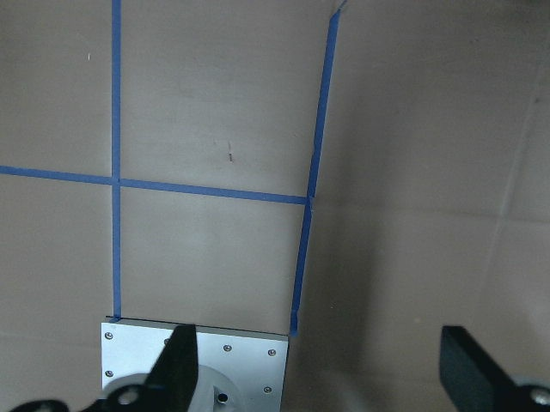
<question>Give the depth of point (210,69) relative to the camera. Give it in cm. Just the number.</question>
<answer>45.7</answer>
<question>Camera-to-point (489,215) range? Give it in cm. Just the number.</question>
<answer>49.6</answer>
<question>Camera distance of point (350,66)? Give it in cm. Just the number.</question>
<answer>45.3</answer>
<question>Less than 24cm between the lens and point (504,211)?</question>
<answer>no</answer>
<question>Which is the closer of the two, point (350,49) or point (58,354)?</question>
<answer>point (350,49)</answer>
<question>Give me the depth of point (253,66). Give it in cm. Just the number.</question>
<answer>45.5</answer>
